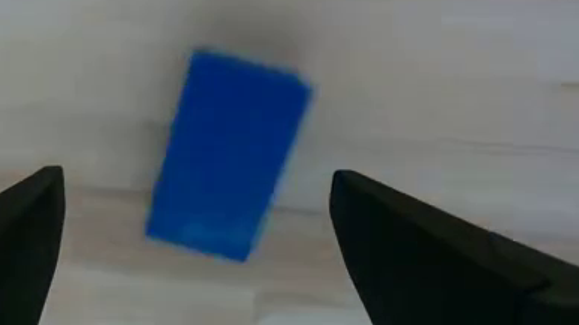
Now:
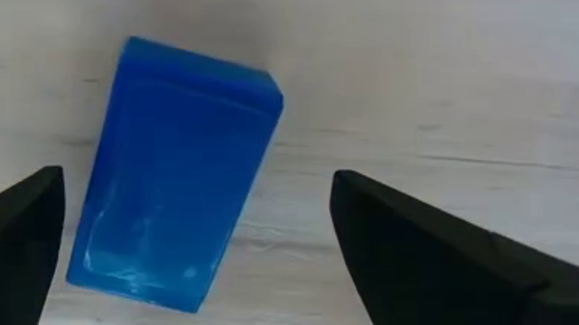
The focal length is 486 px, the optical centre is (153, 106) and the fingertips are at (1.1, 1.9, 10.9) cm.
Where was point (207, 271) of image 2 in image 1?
[251, 229]
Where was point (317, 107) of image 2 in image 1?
[341, 98]
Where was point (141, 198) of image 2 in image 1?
[198, 172]
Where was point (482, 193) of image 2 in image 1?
[483, 170]
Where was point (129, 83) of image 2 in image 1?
[195, 84]
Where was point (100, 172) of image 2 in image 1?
[171, 151]
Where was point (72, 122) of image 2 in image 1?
[152, 112]
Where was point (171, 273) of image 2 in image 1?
[222, 231]
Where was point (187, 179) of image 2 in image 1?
[237, 153]
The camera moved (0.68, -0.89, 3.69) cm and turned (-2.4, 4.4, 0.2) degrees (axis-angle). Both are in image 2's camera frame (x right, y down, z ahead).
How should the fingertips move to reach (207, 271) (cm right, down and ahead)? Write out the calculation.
In image 1: (251, 229)
Lens distortion: small
Corrected for the turn = (251, 229) rotated by (2.4, -4.4, -0.2) degrees = (212, 206)
Shift in y = 206 − 271 = -65 px
Pixels from centre = 206 − 106 = 100 px
Depth = (focal length × move down − pixels from centre × move ahead) ÷ shift = (486 × (-0.89) − 100 × 3.69) ÷ (-65) = (-432.54 − 369) ÷ (-65) = -801.54 ÷ (-65) = 12.3 cm
Right of the camera = (x − centre x) × depth ÷ focal length = (207 − 153) × 12.3 ÷ 486 = 1.4 cm
Down from the camera = (y − centre y) × depth ÷ focal length = (271 − 106) × 12.3 ÷ 486 = 4.2 cm
Offset = (right, down, depth) − fingertips = (1.4, 4.2, 12.3) − (1.1, 1.9, 10.9) = (0.3, 2.3, 1.4) cm
Would closing now pinch that exact spot? no
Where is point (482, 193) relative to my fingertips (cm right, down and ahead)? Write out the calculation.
In image 1: (483, 170)
Lens distortion: small
Corrected for the turn = (483, 170) rotated by (2.4, -4.4, -0.2) degrees = (430, 146)
Shift in x = 430 − 482 = -52 px
Pixels from centre = 430 − 153 = 277 px
Depth = (focal length × move right − pixels from centre × move ahead) ÷ shift = (486 × 0.68 − 277 × 3.69) ÷ (-52) = (330.48 − 1022.13) ÷ (-52) = -691.65 ÷ (-52) = 13.3 cm
Right of the camera = (x − centre x) × depth ÷ focal length = (482 − 153) × 13.3 ÷ 486 = 9.0 cm
Down from the camera = (y − centre y) × depth ÷ focal length = (193 − 106) × 13.3 ÷ 486 = 2.4 cm
Offset = (right, down, depth) − fingertips = (9.0, 2.4, 13.3) − (1.1, 1.9, 10.9) = (7.9, 0.5, 2.4) cm
Would closing now pinch that exact spot? no
